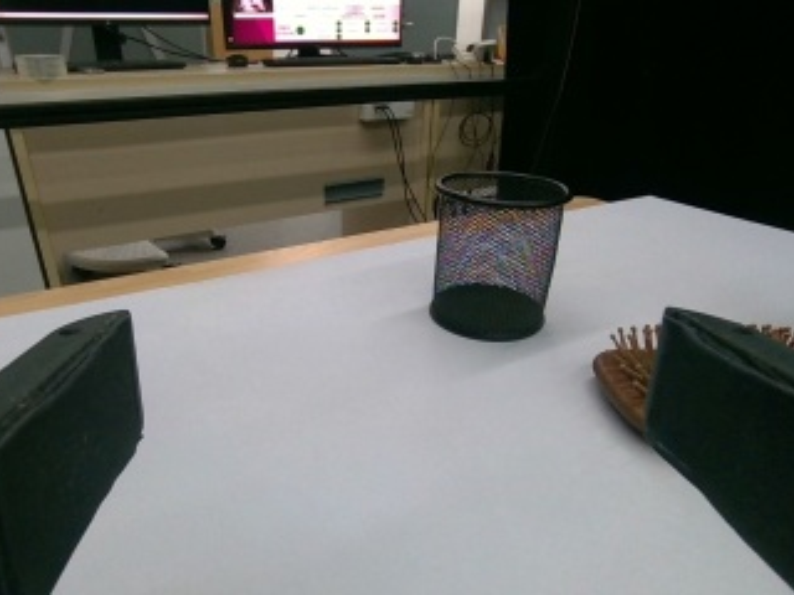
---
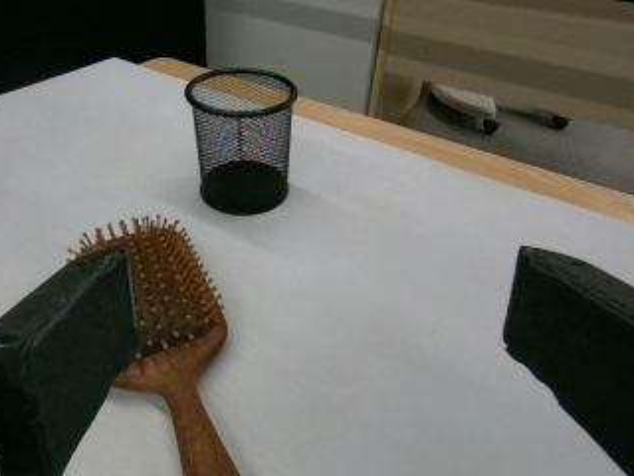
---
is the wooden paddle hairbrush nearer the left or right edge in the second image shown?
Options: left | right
left
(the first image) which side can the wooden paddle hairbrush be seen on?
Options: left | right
right
